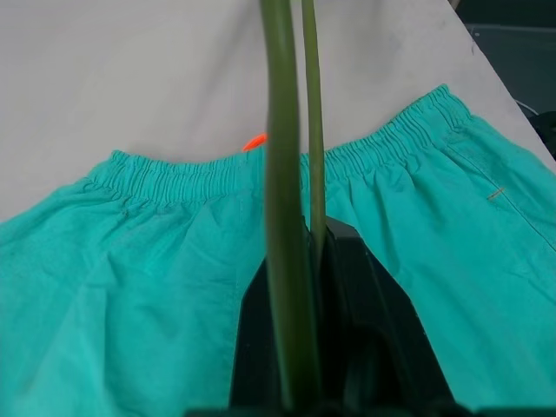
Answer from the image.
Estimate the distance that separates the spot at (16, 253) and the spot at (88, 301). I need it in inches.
My estimate is 2.1 inches.
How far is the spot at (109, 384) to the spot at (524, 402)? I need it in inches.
Estimated: 7.6 inches.
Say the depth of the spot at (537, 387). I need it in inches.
Maybe 6.3 inches.
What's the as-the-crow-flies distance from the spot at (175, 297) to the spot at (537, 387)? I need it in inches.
Estimated: 7.1 inches.
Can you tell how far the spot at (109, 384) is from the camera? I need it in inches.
Its depth is about 6.1 inches.
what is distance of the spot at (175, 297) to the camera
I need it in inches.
Maybe 6.9 inches.
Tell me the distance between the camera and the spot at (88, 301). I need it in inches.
6.7 inches or so.
